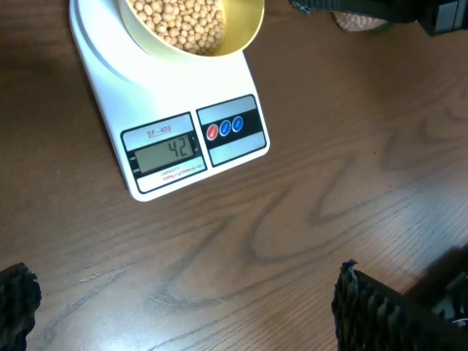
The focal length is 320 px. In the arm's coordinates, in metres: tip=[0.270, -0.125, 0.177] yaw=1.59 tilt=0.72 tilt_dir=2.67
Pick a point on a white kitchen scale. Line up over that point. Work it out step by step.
White kitchen scale: pixel (180, 108)
Spot straight below the gripper: (102, 248)
Error right in the picture ≈ 0.058 m
Error up in the picture ≈ 0.122 m
Picture right, in the arm's axes = (cos(yaw), sin(yaw)) = (cos(1.59), sin(1.59)) = (-0.019, 1.000)
Picture up, in the arm's axes = (-sin(yaw), cos(yaw)) = (-1.000, -0.019)
Move = error right × picture right + error up × picture up = 0.058 × (-0.019, 1.000) + 0.122 × (-1.000, -0.019) = (-0.123, 0.056) m
Goal = tip + move = (0.270, -0.125) + (-0.123, 0.056) = (0.147, -0.069) m
Distance to move = √((-0.123)² + 0.056²) = 0.135 m
Lined up already (within 0.02 m)? 0.135 ≥ 0.02, so no
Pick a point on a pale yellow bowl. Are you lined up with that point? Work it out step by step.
Pale yellow bowl: pixel (241, 23)
Spot straight below the gripper: (102, 248)
Error right in the picture ≈ 0.095 m
Error up in the picture ≈ 0.187 m
Picture right, in the arm's axes = (cos(yaw), sin(yaw)) = (cos(1.59), sin(1.59)) = (-0.019, 1.000)
Picture up, in the arm's axes = (-sin(yaw), cos(yaw)) = (-1.000, -0.019)
Move = error right × picture right + error up × picture up = 0.095 × (-0.019, 1.000) + 0.187 × (-1.000, -0.019) = (-0.189, 0.091) m
Goal = tip + move = (0.270, -0.125) + (-0.189, 0.091) = (0.081, -0.034) m
Distance to move = √((-0.189)² + 0.091²) = 0.210 m
Lined up (within 0.02 m)? 0.210 ≥ 0.02, so no
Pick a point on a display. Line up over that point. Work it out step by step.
Display: pixel (163, 154)
Spot straight below the gripper: (102, 248)
Error right in the picture ≈ 0.045 m
Error up in the picture ≈ 0.080 m
Picture right, in the arm's axes = (cos(yaw), sin(yaw)) = (cos(1.59), sin(1.59)) = (-0.019, 1.000)
Picture up, in the arm's axes = (-sin(yaw), cos(yaw)) = (-1.000, -0.019)
Move = error right × picture right + error up × picture up = 0.045 × (-0.019, 1.000) + 0.080 × (-1.000, -0.019) = (-0.081, 0.043) m
Goal = tip + move = (0.270, -0.125) + (-0.081, 0.043) = (0.189, -0.082) m
Distance to move = √((-0.081)² + 0.043²) = 0.092 m
Lined up already (within 0.02 m)? 0.092 ≥ 0.02, so no
